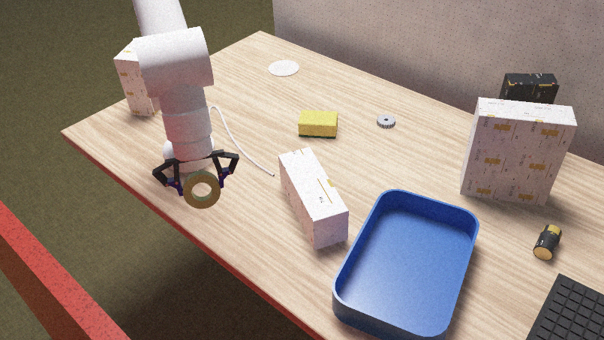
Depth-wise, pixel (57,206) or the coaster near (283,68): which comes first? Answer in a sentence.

Out of pixel (57,206) and the coaster near (283,68), closest to the camera is the coaster near (283,68).

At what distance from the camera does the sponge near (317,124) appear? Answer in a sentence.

Relative to the camera, the sponge near (317,124) sits at a depth of 44.0 inches.

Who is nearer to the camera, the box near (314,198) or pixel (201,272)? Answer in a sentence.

Of the box near (314,198) and pixel (201,272), the lower depth value goes to the box near (314,198).

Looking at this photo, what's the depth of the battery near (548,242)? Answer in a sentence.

Relative to the camera, the battery near (548,242) sits at a depth of 33.3 inches.

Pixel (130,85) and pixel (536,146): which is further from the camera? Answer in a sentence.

Measured from the camera, the farther of pixel (130,85) and pixel (536,146) is pixel (130,85).

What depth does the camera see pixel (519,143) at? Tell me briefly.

The depth of pixel (519,143) is 34.4 inches.

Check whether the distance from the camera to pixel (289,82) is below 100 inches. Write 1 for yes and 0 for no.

1

